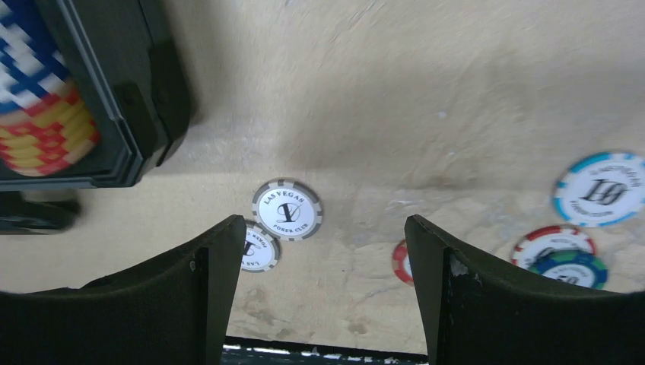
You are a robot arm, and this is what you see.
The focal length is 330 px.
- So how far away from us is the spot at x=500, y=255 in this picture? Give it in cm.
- 18.1 cm.
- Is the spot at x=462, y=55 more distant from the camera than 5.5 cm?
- Yes.
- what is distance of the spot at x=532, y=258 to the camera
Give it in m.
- 0.176 m.
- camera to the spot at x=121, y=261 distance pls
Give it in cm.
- 23.1 cm.
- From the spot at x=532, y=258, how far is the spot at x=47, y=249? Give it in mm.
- 319 mm.
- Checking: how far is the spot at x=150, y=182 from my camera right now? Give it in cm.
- 19.1 cm.
